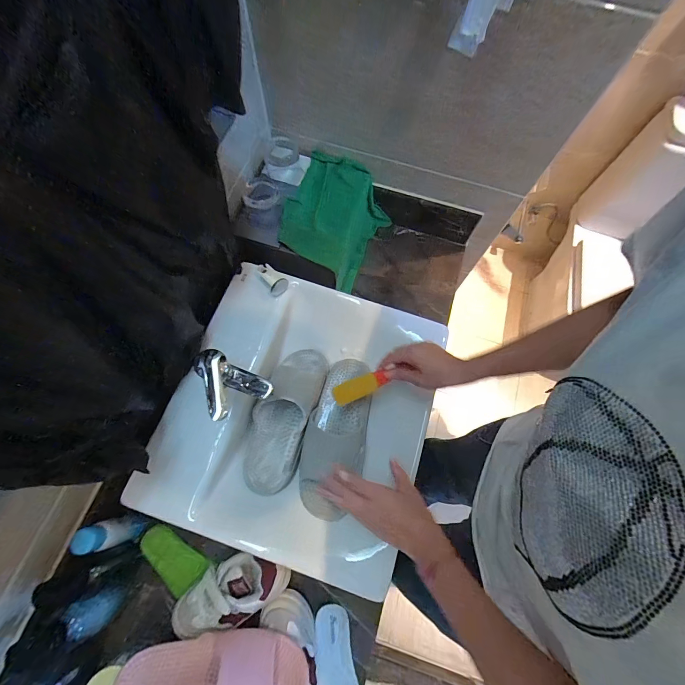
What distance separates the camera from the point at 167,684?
431 mm

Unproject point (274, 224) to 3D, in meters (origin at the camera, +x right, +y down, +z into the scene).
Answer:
(-0.133, -0.229, 0.645)

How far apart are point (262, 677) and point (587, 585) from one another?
1.622ft

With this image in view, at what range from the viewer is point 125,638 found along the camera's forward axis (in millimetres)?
514

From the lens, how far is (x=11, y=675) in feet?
1.32

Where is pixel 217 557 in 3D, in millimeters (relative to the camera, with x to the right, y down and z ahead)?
(-219, 376, 580)

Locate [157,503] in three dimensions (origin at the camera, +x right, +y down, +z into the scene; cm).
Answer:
(-26.8, 23.4, 48.0)

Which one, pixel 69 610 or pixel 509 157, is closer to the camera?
pixel 69 610

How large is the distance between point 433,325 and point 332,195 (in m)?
0.40

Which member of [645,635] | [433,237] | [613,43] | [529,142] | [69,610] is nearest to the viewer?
[645,635]

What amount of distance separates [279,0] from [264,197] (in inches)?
10.92

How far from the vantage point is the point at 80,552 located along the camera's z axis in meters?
0.46

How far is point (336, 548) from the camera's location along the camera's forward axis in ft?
1.64

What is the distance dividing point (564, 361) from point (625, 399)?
0.26 meters

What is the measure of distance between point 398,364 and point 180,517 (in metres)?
0.39

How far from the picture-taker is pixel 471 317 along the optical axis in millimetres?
1554

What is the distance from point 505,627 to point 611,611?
22.1cm

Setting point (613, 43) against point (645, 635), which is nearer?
point (645, 635)

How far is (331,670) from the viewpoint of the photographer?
0.51m

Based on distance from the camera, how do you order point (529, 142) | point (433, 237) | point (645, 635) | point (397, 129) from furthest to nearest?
point (433, 237) > point (397, 129) > point (529, 142) > point (645, 635)

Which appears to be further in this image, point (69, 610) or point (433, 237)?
point (433, 237)

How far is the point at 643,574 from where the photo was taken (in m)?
0.15

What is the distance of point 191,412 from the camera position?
53.2cm
